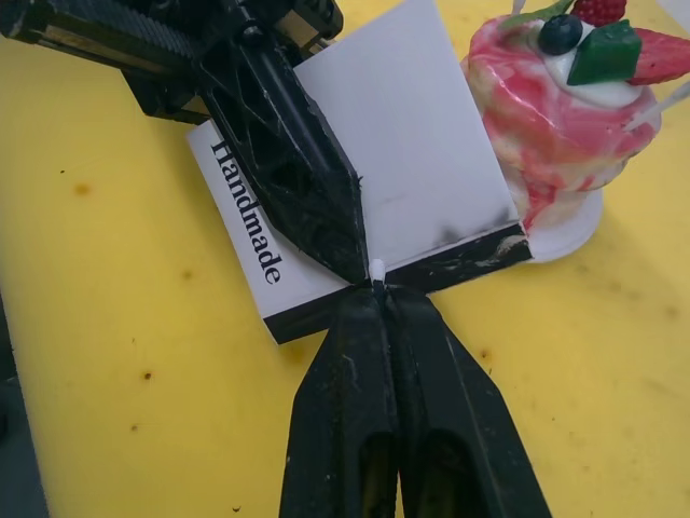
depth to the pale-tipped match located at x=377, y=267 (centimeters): 11.4
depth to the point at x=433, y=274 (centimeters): 11.5
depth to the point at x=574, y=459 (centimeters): 16.3
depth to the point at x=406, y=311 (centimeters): 8.3
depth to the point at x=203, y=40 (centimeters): 11.4
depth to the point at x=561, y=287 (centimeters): 20.0
